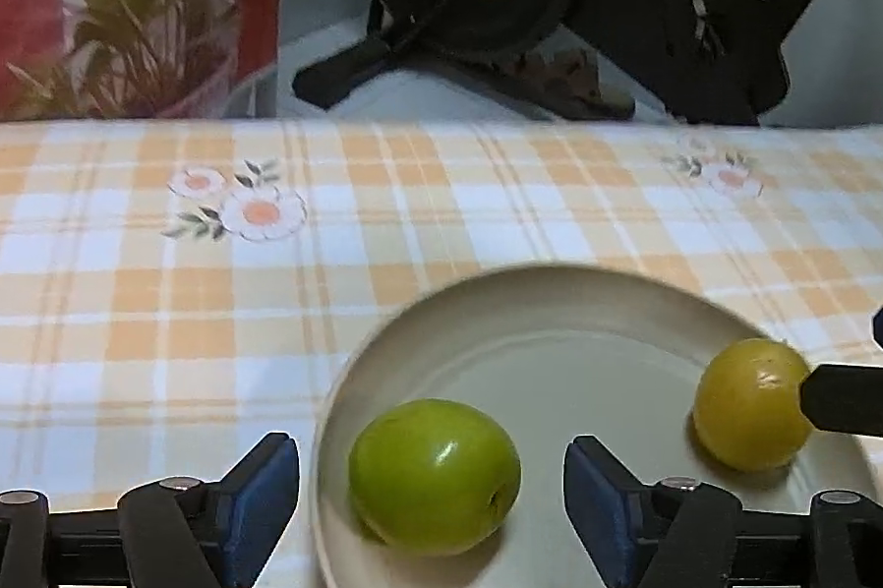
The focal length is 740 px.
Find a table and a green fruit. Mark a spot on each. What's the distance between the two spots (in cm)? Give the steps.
Table: pixel (48, 299), depth ≈ 26.5 cm
Green fruit: pixel (434, 477), depth ≈ 19.0 cm
Gap in the image plane ≈ 15.8 cm
Depth gap = 26.5 - 19.0 = 7.5 cm
Distance = √(gap in the image plane² + depth gap²) = √(15.8² + 7.5²) = 17.5 cm
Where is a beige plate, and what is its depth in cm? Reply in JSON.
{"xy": [639, 299], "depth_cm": 28.2}
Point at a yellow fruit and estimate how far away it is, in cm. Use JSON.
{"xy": [751, 402], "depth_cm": 22.9}
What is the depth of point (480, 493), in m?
0.19
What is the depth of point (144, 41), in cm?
72.8
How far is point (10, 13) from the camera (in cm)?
54.7
